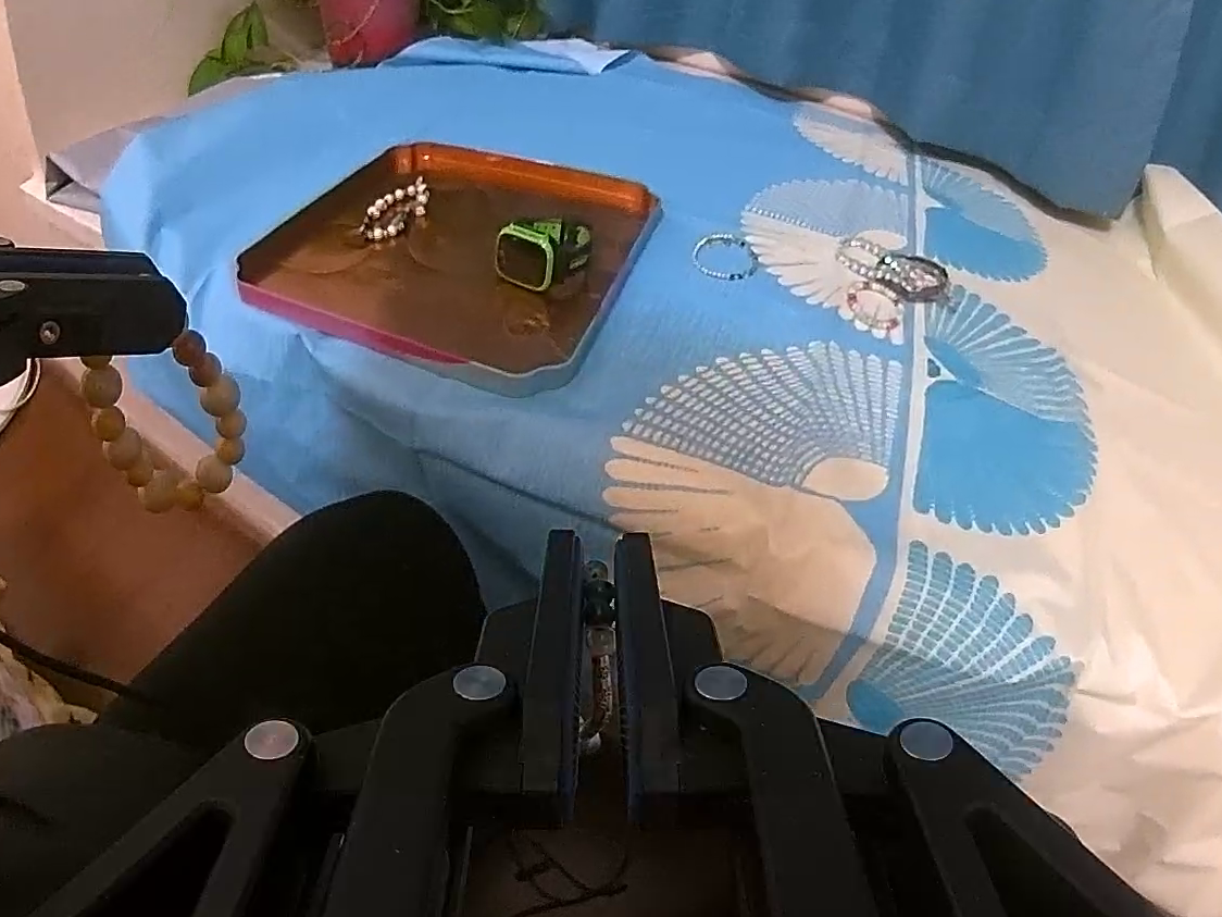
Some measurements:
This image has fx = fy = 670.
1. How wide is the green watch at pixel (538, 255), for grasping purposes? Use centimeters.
It measures about 6.2 centimeters.
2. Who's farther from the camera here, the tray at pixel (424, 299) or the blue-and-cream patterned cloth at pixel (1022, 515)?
That would be the tray.
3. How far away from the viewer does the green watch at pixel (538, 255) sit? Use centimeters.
That's 42.1 centimeters.
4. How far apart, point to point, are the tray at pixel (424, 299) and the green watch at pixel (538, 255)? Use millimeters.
roughly 80 millimeters
